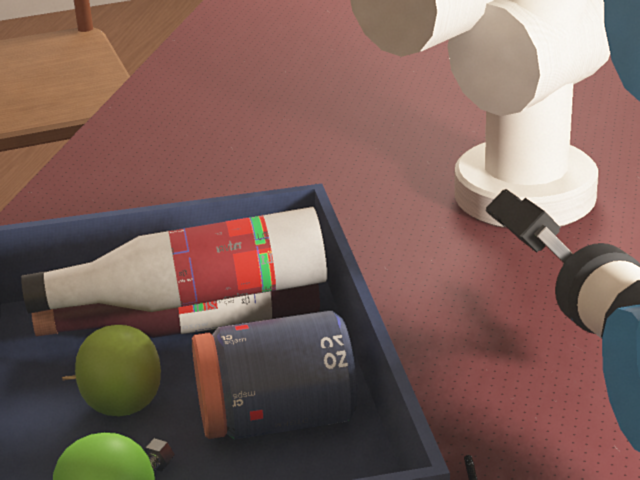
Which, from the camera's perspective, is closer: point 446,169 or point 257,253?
point 257,253

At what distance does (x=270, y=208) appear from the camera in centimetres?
111.4

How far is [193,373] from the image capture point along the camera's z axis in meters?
1.01

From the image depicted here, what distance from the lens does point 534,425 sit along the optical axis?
935mm

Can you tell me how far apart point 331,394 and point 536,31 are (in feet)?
1.28

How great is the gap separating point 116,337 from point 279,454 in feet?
0.48

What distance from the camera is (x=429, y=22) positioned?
1.07 m

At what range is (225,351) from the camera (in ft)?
2.93

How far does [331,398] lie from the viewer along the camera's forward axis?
898mm

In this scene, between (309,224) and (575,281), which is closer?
(575,281)

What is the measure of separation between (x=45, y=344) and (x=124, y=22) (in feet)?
8.97

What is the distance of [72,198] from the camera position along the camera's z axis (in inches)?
50.40

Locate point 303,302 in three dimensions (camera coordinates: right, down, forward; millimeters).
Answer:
(-14, 51, 1039)

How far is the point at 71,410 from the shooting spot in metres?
0.97

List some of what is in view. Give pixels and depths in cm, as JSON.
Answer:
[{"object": "bottle", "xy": [191, 266], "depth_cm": 96.4}]

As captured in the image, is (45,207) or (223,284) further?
(45,207)

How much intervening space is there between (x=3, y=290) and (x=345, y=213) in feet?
1.09

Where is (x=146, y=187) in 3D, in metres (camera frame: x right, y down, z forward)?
(-0.177, -0.054, 1.294)
